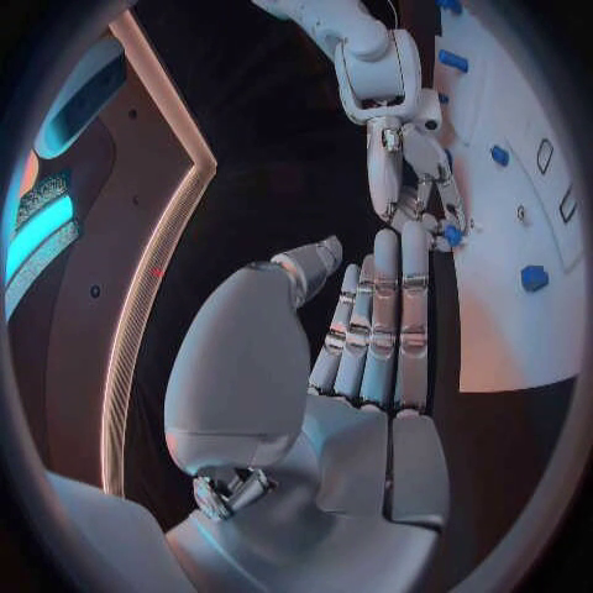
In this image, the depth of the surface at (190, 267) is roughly 1129 millimeters.
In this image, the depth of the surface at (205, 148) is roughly 1530 millimeters.
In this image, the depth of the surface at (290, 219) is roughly 879 millimeters.
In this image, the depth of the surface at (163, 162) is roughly 1157 millimeters.
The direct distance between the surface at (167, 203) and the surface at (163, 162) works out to 378 millimeters.
